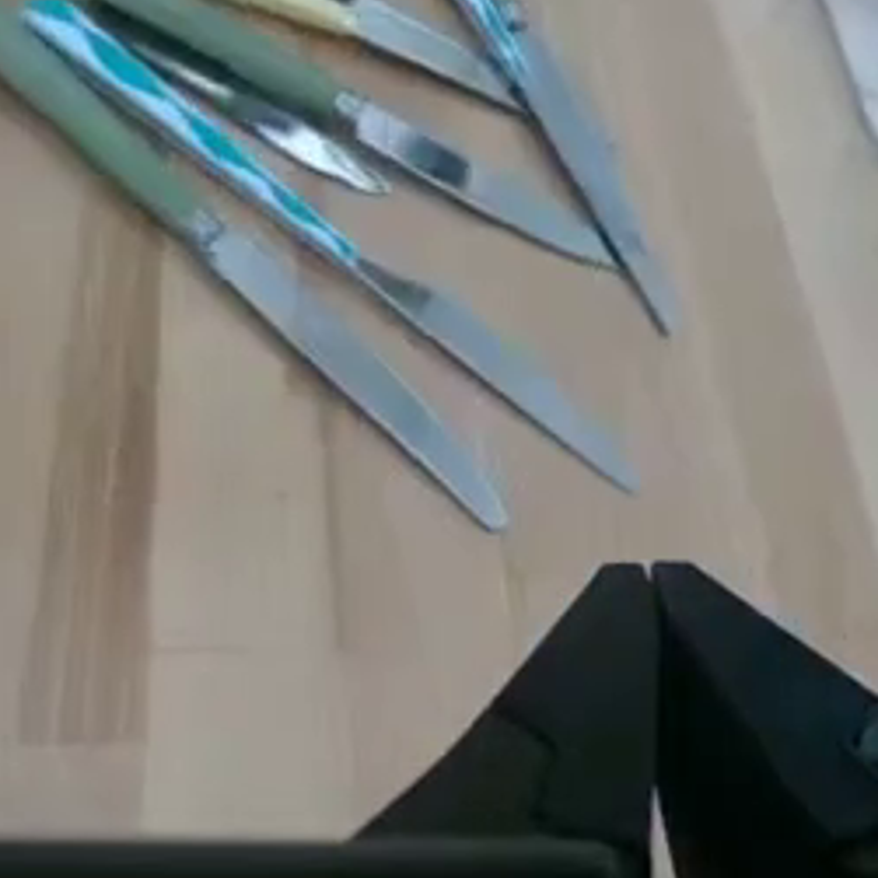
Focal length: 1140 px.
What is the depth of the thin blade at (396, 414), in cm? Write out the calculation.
Real size ≈ 11.5 cm
Edge pixels: (218, 236), (505, 523)
Apparent size = √((505 - 218)² + (523 - 236)²) = 406 px
Distance from the camera = focal length × real size / apparent size = 1140 × 11.5 / 406 = 32.3 cm
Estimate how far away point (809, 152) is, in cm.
48.3
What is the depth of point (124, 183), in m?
0.32
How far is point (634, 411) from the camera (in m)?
0.36
